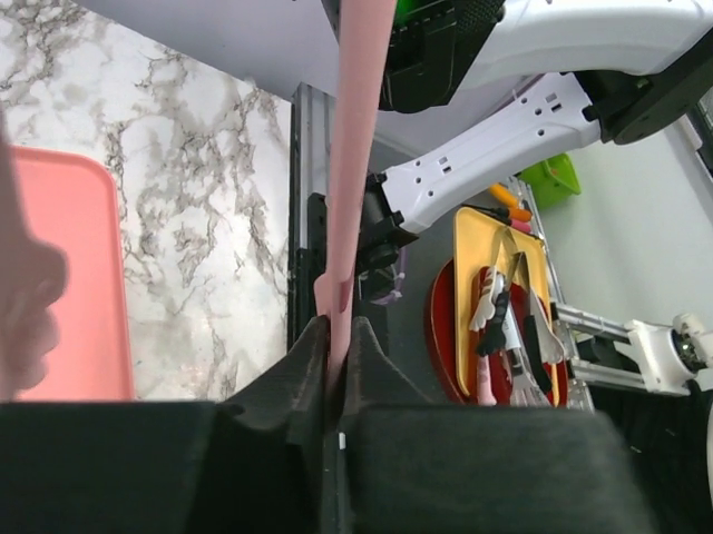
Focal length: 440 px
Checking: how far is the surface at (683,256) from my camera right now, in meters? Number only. 1.962
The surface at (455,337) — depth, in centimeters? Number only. 61.7
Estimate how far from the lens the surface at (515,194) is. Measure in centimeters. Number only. 95.7
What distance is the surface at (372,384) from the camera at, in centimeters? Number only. 8.8
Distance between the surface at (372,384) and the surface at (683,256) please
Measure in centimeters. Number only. 238.2
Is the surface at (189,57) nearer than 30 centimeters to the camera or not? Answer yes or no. no
